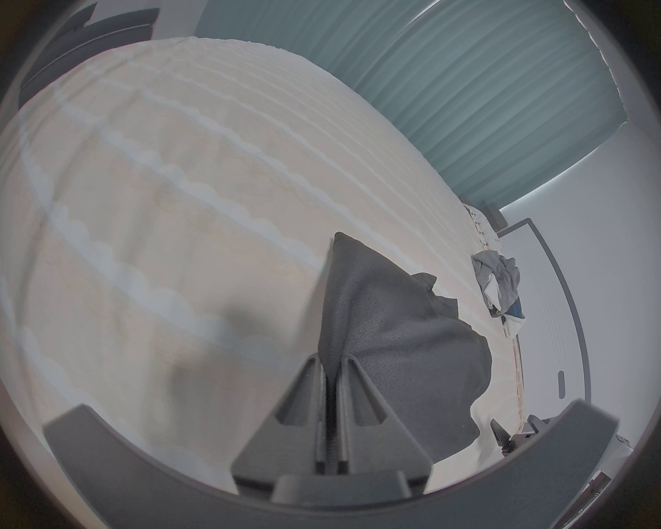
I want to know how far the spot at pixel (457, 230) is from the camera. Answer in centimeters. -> approximately 55.2 centimeters
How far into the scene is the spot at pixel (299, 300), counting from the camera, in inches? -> approximately 4.7 inches
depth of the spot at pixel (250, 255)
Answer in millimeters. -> approximately 112 millimeters
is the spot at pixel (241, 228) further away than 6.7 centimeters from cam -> yes
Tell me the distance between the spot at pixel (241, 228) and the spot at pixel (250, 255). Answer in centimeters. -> approximately 2.1 centimeters
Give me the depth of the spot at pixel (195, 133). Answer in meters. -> approximately 0.117 meters
